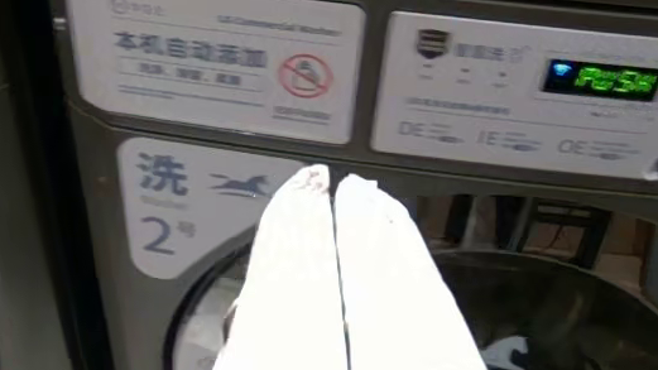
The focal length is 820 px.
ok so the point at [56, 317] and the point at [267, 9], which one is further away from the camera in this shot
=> The point at [56, 317]
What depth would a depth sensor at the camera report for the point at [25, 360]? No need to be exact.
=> ~81 cm
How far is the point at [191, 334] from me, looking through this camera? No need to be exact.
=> ~73 cm
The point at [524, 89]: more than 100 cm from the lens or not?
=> No
